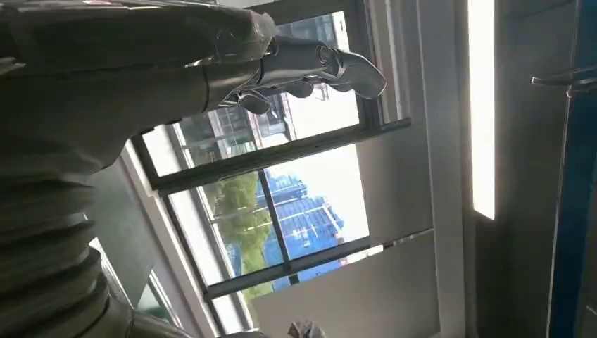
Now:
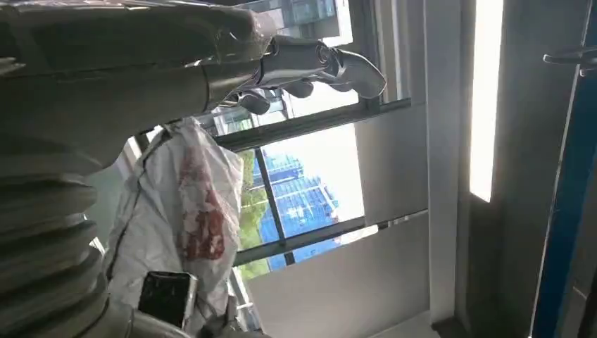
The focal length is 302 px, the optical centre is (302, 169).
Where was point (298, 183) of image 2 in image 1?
[302, 204]
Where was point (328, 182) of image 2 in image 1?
[332, 203]
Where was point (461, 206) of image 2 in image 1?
[466, 225]
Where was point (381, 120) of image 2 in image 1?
[382, 140]
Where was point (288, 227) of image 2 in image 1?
[293, 249]
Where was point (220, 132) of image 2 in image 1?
[223, 155]
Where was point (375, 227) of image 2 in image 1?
[380, 247]
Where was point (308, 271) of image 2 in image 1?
[312, 291]
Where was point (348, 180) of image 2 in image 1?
[352, 200]
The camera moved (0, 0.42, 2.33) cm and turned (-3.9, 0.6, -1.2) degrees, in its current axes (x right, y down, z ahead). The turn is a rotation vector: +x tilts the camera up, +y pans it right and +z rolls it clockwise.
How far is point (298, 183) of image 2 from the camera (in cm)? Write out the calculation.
In image 1: (302, 204)
Lens distortion: small
Corrected for the turn = (302, 204) rotated by (3.9, -0.6, 1.2) degrees = (298, 183)
Disparity in x = 298 - 298 = 0 px, too small to triangulate
Depth by eye ≈ 303.2 cm
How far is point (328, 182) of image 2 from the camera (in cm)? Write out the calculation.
In image 1: (332, 203)
Lens distortion: small
Corrected for the turn = (332, 203) rotated by (3.9, -0.6, 1.2) degrees = (328, 183)
Disparity in y = 183 - 182 = 1 px, too small to triangulate
Depth by eye ≈ 307.1 cm
